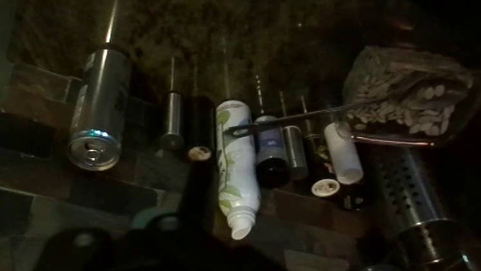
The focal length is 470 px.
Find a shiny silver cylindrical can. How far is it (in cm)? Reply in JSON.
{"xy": [96, 131], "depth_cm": 50.0}
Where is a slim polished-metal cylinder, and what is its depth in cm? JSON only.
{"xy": [171, 137], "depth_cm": 61.0}
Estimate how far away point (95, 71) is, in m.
0.564
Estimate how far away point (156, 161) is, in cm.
60.7
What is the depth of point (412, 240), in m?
0.618
